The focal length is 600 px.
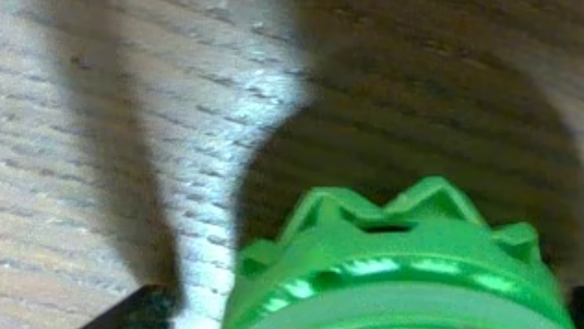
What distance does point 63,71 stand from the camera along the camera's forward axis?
7.7 centimetres

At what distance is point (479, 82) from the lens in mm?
73

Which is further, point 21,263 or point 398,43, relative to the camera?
point 21,263

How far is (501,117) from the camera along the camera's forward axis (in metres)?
0.08

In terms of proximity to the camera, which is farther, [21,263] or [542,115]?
[21,263]

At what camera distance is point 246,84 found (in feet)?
0.25

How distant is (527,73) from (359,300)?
0.113 ft

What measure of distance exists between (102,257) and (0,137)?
24 mm

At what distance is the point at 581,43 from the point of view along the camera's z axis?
0.226ft

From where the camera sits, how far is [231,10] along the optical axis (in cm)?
7.0

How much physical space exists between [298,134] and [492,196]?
0.096 ft

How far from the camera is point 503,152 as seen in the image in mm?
80

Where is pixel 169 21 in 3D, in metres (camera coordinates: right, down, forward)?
(-0.014, -0.017, 0.072)

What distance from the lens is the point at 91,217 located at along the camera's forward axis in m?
0.09

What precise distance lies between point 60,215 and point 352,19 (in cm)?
5.3

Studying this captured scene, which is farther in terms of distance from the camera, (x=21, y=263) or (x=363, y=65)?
(x=21, y=263)

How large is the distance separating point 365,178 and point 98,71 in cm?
3.7

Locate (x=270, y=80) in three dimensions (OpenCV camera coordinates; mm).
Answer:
(-2, -11, 76)

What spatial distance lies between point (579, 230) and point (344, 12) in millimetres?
50

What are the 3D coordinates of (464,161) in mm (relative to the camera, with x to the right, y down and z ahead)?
(24, 0, 81)

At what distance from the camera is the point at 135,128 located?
82 mm
